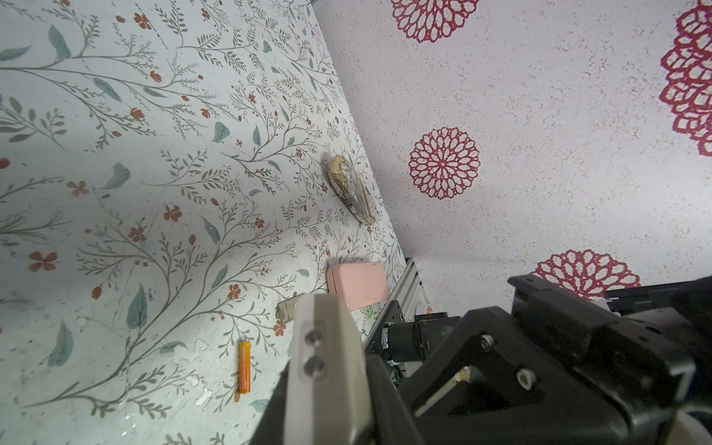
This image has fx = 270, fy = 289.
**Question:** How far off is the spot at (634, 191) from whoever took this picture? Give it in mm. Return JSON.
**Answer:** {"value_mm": 585}

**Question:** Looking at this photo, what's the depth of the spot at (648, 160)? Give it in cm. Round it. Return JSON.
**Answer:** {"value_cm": 56}

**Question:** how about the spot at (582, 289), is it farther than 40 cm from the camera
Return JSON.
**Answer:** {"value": true}

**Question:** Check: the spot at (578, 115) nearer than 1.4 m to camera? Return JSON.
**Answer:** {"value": true}

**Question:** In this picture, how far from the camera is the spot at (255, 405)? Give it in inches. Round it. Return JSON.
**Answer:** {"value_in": 11}

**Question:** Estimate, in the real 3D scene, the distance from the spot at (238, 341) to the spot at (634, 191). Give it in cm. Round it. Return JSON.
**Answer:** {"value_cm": 77}

